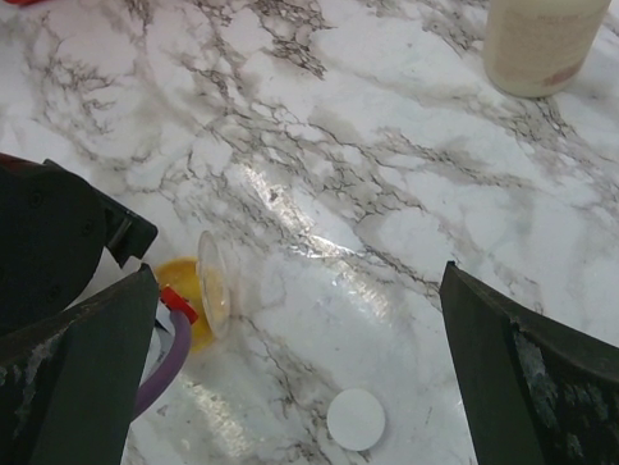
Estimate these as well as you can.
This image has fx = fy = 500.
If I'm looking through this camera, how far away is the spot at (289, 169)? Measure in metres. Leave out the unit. 0.420
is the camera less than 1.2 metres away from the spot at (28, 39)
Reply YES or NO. YES
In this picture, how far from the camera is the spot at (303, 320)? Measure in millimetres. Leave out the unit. 374
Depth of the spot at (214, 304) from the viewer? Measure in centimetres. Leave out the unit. 37.3
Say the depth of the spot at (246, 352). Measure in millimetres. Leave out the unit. 375
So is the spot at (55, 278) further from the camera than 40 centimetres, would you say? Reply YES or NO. NO
